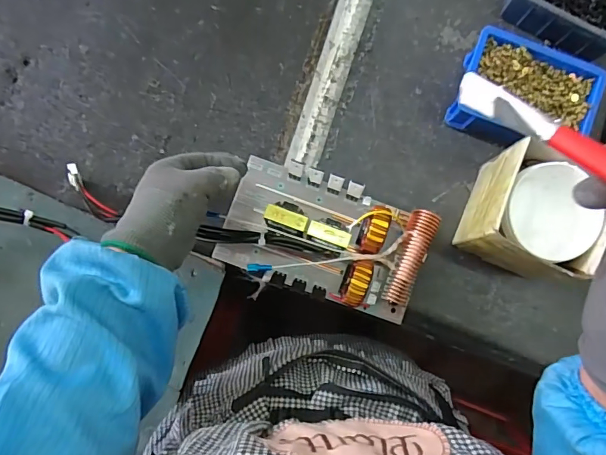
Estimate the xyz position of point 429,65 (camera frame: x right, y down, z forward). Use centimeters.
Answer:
(15.3, -19.2, 52.9)

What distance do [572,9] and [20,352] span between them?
639 mm

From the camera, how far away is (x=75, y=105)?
0.507m

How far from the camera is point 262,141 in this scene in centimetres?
51.2

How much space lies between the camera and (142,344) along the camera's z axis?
1.050ft

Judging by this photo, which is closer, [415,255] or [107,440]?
[107,440]

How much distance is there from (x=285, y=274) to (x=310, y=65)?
0.815 feet

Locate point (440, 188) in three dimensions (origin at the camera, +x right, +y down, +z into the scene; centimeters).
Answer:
(16.2, -4.4, 50.7)

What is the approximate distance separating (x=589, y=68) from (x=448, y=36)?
160 mm

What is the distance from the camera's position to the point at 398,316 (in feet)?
1.564

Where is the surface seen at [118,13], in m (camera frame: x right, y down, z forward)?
(-0.209, -0.243, 0.527)

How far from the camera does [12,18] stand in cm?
52.4

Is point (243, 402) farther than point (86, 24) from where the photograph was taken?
No

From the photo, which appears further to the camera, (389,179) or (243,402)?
(389,179)

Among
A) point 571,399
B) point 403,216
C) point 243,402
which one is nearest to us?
point 571,399

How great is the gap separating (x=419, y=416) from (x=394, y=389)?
3.3 cm

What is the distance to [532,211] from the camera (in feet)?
1.446

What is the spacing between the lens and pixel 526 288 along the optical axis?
0.487 meters

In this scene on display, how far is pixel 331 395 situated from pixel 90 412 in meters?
0.177

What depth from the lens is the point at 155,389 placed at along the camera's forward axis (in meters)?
0.335

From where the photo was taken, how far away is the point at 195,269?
0.491 metres

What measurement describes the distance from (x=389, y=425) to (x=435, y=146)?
1.112ft

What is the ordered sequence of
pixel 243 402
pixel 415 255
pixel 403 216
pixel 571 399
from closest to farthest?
pixel 571 399 → pixel 243 402 → pixel 415 255 → pixel 403 216
